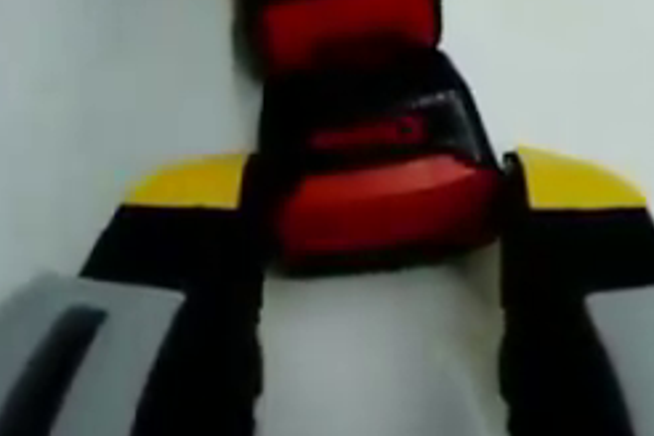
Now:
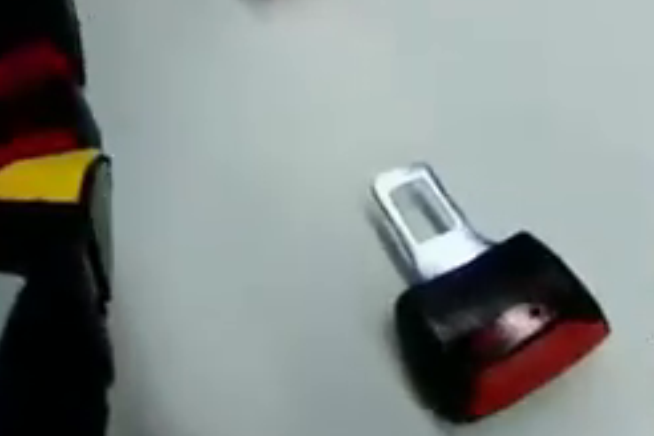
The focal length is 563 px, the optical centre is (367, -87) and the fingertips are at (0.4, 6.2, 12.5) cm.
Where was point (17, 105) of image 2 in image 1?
[357, 65]
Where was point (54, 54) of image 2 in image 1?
[415, 2]
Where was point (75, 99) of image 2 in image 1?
[449, 65]
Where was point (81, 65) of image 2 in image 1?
[439, 14]
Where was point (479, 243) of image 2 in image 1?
out of view
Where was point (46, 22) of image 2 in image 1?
out of view
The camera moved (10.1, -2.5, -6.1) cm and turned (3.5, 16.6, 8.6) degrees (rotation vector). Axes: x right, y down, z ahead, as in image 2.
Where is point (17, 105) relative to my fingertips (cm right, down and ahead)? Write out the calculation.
Same point in image 1: (357, 65)
Lens distortion: too large to triangulate
Estimated depth ≈ 16.6 cm
Right of the camera ≈ -12.6 cm
Down from the camera ≈ 6.9 cm
Offset = (right, down, depth) - fingertips = (-12.6, 6.9, 16.6) - (0.4, 6.2, 12.5) = (-13.0, 0.7, 4.1) cm
If I closed now, would that point be between the fingertips? no
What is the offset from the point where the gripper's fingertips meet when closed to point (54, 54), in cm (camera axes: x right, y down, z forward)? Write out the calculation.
Same point in image 1: (415, 2)
Lens distortion: too large to triangulate
Estimated depth ≈ 19.5 cm
Right of the camera ≈ -12.5 cm
Down from the camera ≈ 5.7 cm
Offset = (right, down, depth) - fingertips = (-12.5, 5.7, 19.5) - (0.4, 6.2, 12.5) = (-12.9, -0.5, 7.0) cm
If I closed now, would that point be between the fingertips? no
